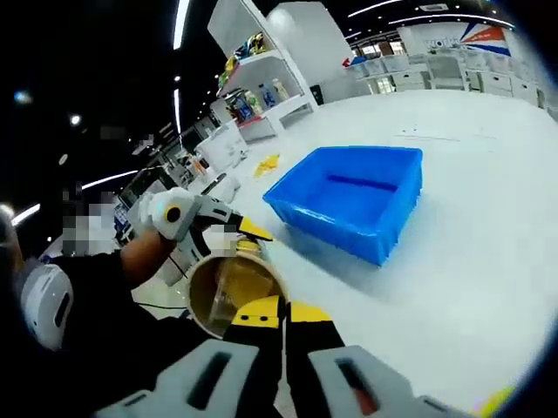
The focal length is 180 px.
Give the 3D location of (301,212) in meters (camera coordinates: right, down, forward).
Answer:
(0.017, 0.004, 0.239)

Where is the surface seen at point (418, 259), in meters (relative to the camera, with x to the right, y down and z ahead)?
(0.157, 0.061, 0.176)

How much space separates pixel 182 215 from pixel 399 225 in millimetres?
296

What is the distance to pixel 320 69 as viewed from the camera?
82.95 inches

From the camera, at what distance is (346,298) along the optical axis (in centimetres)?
19.5

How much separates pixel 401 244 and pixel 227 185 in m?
0.590

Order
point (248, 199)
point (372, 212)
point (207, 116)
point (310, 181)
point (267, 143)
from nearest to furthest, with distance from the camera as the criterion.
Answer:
point (372, 212) < point (310, 181) < point (248, 199) < point (267, 143) < point (207, 116)

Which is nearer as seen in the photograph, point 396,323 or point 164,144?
point 396,323

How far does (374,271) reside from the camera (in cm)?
20.1

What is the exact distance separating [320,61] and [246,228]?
292.2 centimetres

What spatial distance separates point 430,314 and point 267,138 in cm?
120.2

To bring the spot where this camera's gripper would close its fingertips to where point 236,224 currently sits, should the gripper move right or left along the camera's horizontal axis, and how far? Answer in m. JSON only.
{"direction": "left", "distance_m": 0.083}

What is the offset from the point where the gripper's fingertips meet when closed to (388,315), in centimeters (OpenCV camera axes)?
(9.5, 5.8, 2.3)

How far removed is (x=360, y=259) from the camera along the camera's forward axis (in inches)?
8.87

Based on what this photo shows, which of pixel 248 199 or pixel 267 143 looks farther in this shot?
pixel 267 143

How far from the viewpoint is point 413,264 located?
17.6 centimetres

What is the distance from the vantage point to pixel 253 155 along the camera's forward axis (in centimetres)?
97.0

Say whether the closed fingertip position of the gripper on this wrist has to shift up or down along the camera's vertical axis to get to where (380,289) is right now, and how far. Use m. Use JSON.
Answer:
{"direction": "down", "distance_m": 0.037}

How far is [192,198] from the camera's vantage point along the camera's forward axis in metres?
0.245

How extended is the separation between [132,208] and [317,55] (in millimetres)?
2988

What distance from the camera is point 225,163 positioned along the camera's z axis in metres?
1.097

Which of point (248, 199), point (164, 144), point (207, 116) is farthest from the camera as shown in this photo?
point (207, 116)

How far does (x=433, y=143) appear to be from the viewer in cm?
30.5

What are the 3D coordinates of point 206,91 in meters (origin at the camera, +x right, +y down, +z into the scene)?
(-2.550, -3.686, 4.407)

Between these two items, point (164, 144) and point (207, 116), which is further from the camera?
point (207, 116)

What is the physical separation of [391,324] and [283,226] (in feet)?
0.871

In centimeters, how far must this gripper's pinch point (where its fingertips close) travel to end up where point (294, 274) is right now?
14.2
